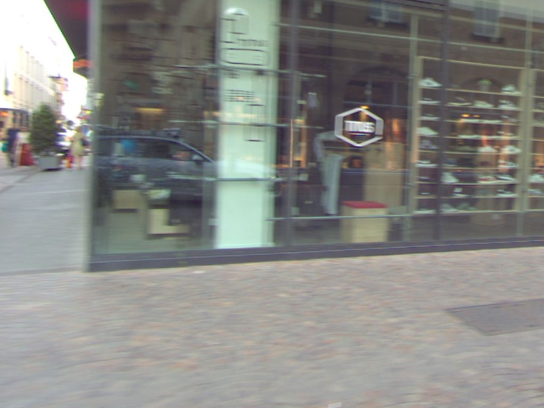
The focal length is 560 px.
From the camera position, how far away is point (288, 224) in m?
6.75

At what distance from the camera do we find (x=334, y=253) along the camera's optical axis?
674 centimetres

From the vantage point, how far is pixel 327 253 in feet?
21.9

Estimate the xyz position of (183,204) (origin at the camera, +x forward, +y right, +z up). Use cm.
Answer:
(677, -99, 0)

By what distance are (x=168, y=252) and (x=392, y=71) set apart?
532 inches

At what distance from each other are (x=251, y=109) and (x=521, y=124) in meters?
3.86

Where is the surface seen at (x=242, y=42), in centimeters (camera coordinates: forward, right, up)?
(665, -34, 184)

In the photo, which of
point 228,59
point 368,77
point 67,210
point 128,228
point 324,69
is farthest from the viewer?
point 368,77

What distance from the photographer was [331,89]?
21937mm

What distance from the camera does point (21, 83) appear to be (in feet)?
266

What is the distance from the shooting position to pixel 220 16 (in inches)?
262

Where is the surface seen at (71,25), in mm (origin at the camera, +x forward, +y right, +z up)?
(14722, -4908, 4305)

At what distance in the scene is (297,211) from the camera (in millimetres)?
7503

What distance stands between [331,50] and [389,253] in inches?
443

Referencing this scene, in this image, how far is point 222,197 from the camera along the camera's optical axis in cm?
685

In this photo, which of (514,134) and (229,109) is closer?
(229,109)

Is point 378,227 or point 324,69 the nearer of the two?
point 378,227

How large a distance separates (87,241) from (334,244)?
267 cm

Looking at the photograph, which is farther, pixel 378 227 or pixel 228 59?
pixel 378 227

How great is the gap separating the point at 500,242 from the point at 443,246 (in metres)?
0.96

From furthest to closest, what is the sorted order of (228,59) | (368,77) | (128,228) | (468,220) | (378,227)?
(368,77), (468,220), (378,227), (228,59), (128,228)

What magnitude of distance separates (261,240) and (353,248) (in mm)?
1136

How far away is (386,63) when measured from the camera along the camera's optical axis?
17397mm
